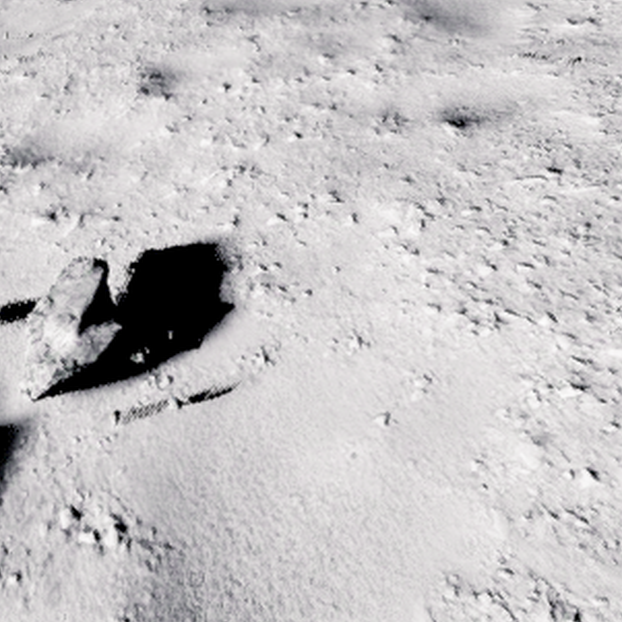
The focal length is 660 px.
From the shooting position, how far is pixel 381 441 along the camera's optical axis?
7.46ft

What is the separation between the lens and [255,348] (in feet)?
8.87

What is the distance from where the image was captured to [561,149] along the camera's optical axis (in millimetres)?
3195

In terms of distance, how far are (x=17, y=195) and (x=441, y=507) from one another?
326 centimetres

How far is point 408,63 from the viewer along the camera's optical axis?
4.14m

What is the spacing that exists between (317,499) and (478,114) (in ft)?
7.70

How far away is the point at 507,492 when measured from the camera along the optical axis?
2.04m

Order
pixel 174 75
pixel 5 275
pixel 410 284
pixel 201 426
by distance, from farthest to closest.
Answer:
pixel 174 75 > pixel 5 275 > pixel 410 284 > pixel 201 426

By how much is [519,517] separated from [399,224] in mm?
1505

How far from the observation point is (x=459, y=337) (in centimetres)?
252

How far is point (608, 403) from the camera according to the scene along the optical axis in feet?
7.16

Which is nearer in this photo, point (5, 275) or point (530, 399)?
point (530, 399)

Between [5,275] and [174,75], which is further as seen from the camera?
[174,75]

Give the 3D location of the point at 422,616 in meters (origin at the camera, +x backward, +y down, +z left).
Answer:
(-1.84, 0.85, -0.31)

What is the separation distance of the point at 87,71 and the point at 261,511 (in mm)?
4229

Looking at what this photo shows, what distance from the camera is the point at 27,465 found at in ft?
8.27

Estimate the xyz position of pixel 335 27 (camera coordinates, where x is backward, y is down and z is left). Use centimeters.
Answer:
(-474, -201, -17)

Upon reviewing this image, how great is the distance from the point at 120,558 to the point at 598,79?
326 centimetres

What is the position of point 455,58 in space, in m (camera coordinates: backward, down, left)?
(-4.05, -1.52, -0.87)

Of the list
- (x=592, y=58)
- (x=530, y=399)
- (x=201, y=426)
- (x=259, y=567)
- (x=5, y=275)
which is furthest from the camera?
(x=592, y=58)

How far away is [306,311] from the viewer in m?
2.79

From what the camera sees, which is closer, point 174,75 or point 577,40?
point 577,40

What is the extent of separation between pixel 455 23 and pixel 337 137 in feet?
4.54
